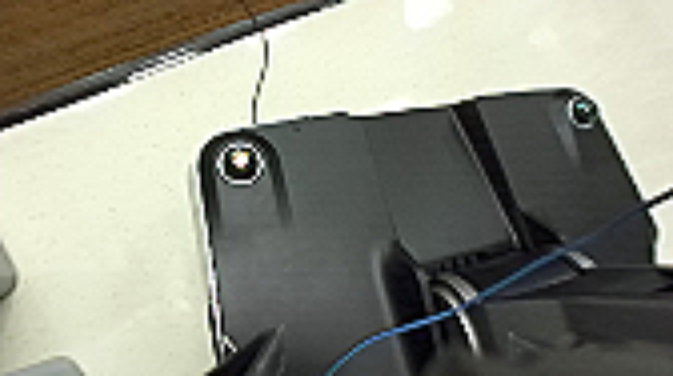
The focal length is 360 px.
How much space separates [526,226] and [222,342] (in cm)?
42.3

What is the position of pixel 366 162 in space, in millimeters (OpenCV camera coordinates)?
(40, -35, 482)

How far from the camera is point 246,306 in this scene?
409mm

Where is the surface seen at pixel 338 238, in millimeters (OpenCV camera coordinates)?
(3, 61, 445)

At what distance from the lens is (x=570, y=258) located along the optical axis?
1.336 feet

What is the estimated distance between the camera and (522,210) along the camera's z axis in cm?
51.4

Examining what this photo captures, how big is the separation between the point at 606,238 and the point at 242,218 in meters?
0.52

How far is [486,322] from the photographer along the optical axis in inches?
13.38

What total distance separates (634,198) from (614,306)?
42.1 centimetres

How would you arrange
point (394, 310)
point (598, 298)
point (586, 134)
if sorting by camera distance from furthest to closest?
point (586, 134) → point (394, 310) → point (598, 298)

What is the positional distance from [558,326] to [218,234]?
351mm

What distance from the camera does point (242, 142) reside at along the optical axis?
0.45m

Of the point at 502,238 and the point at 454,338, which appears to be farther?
the point at 502,238

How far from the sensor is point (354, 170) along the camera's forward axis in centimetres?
47.7

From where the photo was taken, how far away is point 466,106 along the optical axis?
0.57 meters

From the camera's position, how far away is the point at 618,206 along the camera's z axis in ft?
1.84

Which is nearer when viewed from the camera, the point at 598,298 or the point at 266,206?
the point at 598,298

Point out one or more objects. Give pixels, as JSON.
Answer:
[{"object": "pale floor", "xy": [90, 218]}]
